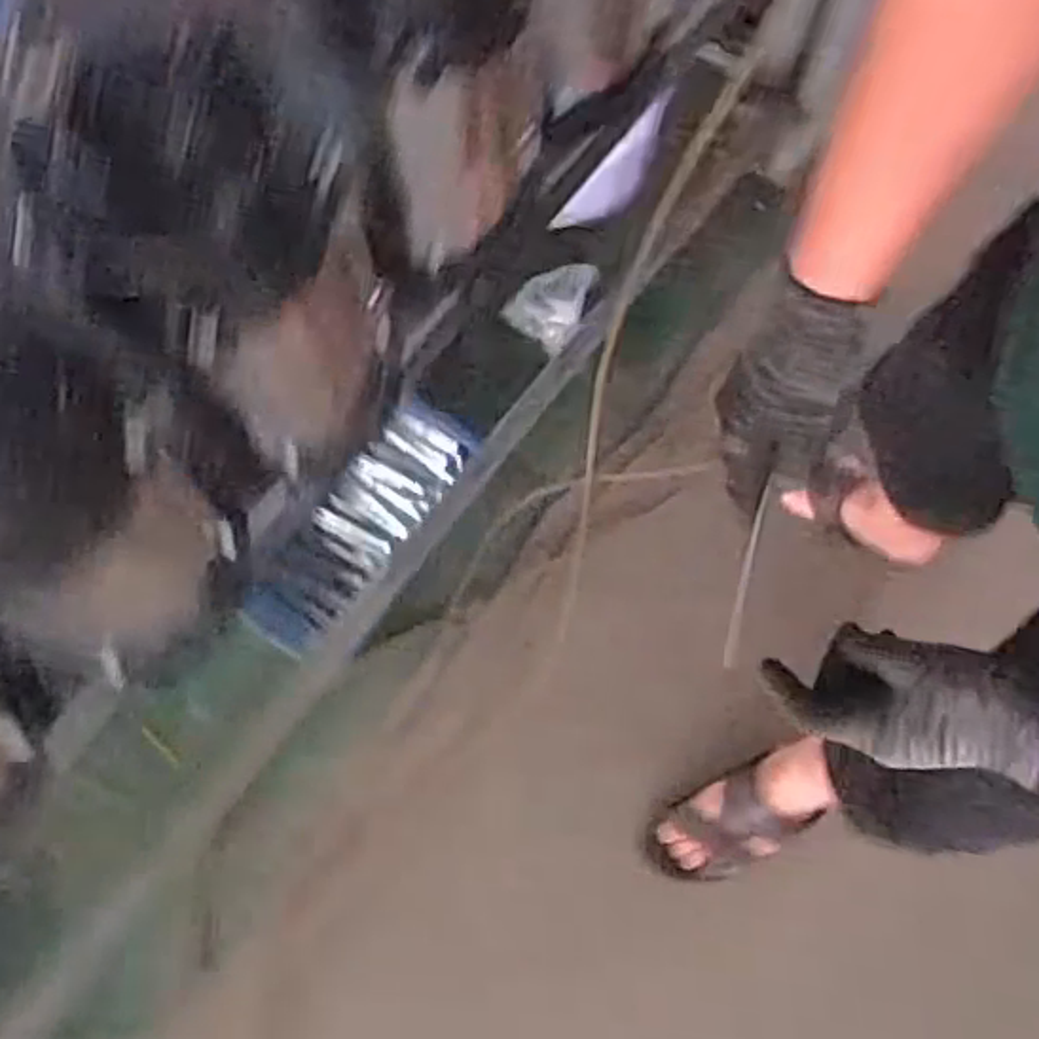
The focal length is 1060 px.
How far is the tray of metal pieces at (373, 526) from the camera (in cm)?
134.7
